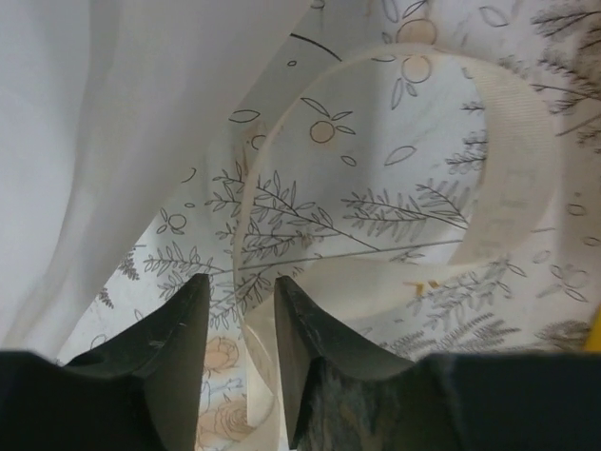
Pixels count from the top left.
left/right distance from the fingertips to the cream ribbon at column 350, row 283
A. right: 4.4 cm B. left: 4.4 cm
A.
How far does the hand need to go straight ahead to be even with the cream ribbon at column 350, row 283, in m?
0.010 m.
